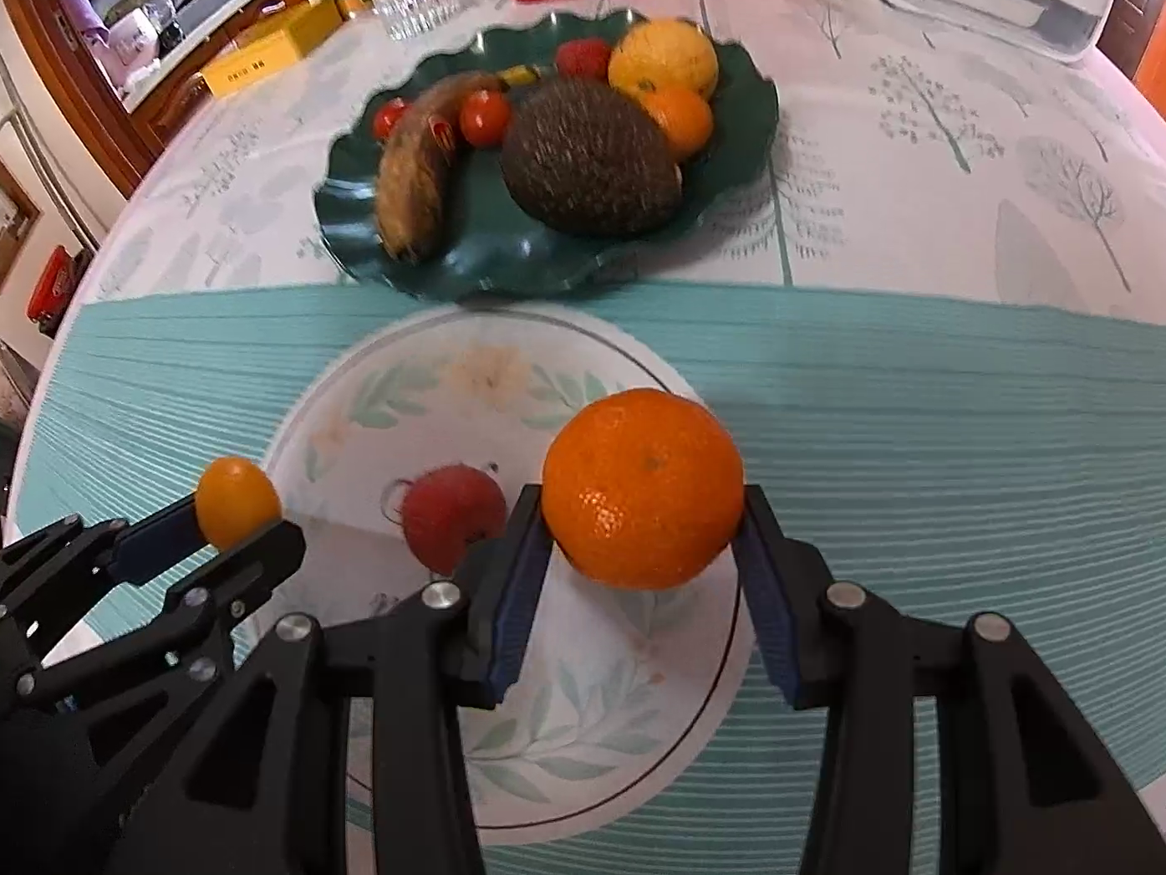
Given the avocado and the orange at (641, 477), the object that is smaller in reality is the orange.
Given the location of the avocado at (586, 164), the move that brings the green wavy dish at (502, 250) there in camera terms is 1.6 inches to the right, 0.8 inches up and 1.6 inches back.
In terms of distance from the viewer, the avocado is, compared with the orange at (641, 477), farther.
In image terms, the vertical direction the green wavy dish at (502, 250) must move to reach the orange at (641, 477) is down.
